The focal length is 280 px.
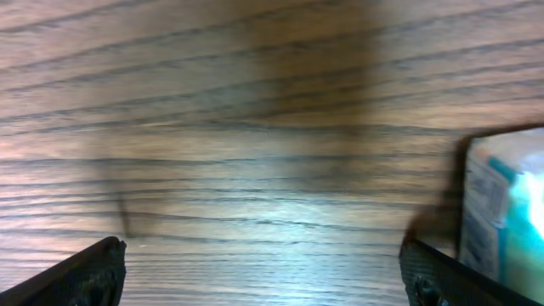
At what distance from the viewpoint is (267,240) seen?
0.322 ft

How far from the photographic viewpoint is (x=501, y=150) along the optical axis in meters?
0.071

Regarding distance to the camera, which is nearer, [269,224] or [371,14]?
[371,14]

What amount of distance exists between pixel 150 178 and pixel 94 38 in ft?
0.143

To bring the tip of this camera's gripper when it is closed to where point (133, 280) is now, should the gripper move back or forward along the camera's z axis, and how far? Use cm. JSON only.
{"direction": "forward", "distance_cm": 1.8}

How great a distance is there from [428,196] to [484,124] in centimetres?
2.6

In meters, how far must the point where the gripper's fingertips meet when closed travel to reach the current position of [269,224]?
0.010

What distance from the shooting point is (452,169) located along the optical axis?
3.20 inches

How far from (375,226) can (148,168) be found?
78 millimetres

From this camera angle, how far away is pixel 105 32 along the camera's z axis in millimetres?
73

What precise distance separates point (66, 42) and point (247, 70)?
0.050 metres

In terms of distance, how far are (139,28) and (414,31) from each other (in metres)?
0.070

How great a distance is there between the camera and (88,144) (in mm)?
87

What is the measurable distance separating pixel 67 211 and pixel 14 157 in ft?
0.080

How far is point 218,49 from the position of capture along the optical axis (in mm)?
72

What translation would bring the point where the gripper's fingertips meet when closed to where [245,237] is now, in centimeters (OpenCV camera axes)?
(-0.9, -0.4, 0.4)

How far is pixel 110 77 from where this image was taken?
7.8cm

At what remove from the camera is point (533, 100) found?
7.1 centimetres

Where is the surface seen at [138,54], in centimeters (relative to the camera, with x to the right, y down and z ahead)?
(-3.6, -2.6, 7.5)

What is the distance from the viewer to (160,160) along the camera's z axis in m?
0.088

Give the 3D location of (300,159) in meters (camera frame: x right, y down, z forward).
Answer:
(0.009, 0.002, 0.084)

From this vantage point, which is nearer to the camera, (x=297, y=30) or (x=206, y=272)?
(x=297, y=30)

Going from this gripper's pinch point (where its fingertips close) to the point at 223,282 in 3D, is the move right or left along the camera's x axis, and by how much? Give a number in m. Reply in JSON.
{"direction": "left", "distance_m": 0.018}

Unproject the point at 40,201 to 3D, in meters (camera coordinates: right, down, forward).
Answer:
(-0.083, 0.018, 0.099)

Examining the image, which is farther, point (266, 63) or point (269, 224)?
point (269, 224)
